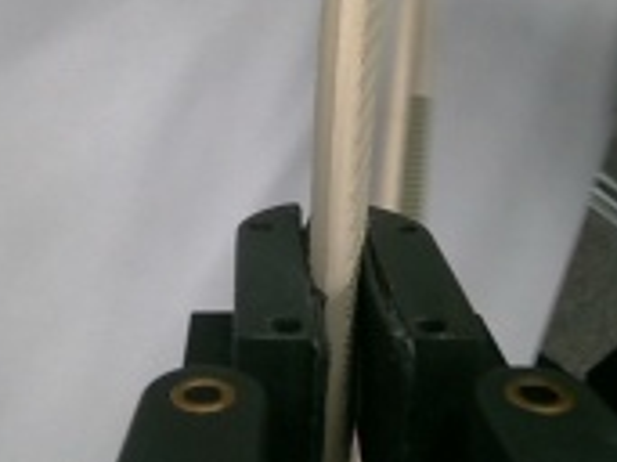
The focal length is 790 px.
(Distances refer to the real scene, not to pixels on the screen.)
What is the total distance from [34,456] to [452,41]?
0.627 feet

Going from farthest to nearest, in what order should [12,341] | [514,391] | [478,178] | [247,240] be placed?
[478,178]
[12,341]
[247,240]
[514,391]

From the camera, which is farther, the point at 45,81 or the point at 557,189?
the point at 557,189

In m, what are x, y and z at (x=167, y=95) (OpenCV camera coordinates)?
(-0.038, -0.036, 0.208)

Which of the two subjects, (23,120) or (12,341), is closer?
(12,341)

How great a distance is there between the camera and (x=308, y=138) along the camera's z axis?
0.221m

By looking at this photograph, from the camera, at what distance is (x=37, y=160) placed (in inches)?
7.14

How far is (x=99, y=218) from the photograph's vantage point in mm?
181

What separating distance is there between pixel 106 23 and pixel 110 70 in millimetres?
16

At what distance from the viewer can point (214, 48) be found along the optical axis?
8.78 inches

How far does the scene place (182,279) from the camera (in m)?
0.183

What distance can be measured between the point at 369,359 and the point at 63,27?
152mm

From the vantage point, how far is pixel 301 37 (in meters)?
0.240

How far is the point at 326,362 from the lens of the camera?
0.087 m

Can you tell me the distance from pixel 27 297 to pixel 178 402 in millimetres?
105

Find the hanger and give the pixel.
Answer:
[351,66]

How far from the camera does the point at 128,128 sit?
0.197m

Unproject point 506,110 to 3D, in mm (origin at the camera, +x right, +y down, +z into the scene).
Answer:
(65, -40, 264)
